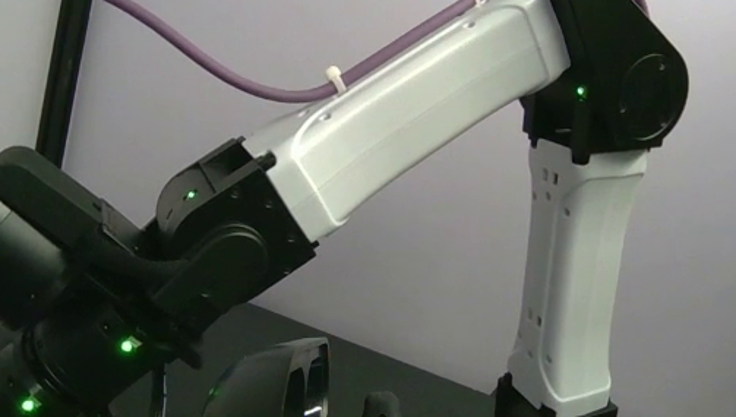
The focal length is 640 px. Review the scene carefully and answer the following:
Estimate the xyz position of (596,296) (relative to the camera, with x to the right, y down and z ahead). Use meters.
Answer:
(0.156, 0.060, 0.431)

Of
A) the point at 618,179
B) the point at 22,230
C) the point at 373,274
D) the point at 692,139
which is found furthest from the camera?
the point at 373,274

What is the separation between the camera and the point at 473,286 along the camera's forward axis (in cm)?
81.7

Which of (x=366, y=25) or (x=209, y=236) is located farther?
(x=366, y=25)

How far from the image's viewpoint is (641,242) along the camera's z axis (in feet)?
2.481

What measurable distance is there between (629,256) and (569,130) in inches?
17.07

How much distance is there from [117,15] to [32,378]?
727mm

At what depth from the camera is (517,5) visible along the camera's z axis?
1.100 feet

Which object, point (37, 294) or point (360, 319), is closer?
point (37, 294)

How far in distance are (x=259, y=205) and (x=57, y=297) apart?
9.9 centimetres

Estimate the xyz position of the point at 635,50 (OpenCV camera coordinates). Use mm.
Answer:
(150, -88, 350)

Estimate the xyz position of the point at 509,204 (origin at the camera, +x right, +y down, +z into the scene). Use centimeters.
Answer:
(17.7, -0.6, 79.1)

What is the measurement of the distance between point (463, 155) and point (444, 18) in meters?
0.455

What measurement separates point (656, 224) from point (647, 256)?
0.040m

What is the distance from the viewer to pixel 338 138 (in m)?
0.318

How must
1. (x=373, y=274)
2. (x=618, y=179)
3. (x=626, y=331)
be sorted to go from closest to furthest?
(x=618, y=179) → (x=626, y=331) → (x=373, y=274)

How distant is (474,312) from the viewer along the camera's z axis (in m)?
0.820

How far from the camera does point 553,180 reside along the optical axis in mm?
410

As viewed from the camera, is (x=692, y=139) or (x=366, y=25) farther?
(x=366, y=25)

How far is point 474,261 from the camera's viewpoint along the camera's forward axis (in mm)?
812

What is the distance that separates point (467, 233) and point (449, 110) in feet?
1.593

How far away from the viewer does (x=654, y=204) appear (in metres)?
0.746

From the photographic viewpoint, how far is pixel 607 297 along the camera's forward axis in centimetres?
43.4
